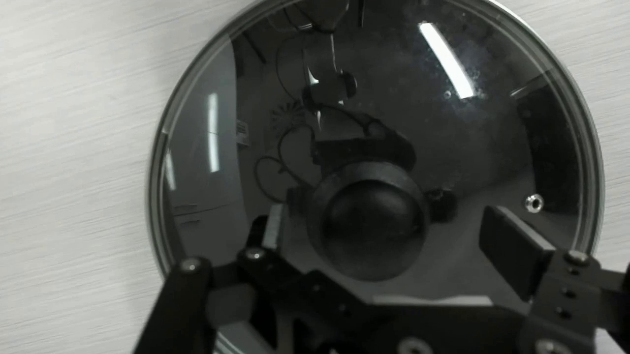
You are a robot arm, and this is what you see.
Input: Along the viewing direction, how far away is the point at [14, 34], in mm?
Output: Along the camera's viewing axis, the point at [14, 34] is 312 mm out.
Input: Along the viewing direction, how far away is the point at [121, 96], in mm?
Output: Along the camera's viewing axis, the point at [121, 96] is 314 mm out.
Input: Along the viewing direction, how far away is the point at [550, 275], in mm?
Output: Along the camera's viewing axis, the point at [550, 275] is 100 mm out.
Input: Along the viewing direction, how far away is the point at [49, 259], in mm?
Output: Along the camera's viewing axis, the point at [49, 259] is 345 mm out.
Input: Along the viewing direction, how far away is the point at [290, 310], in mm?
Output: Along the camera's viewing axis, the point at [290, 310] is 93 mm out.
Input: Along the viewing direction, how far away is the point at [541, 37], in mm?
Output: Along the camera's viewing axis, the point at [541, 37] is 286 mm out.
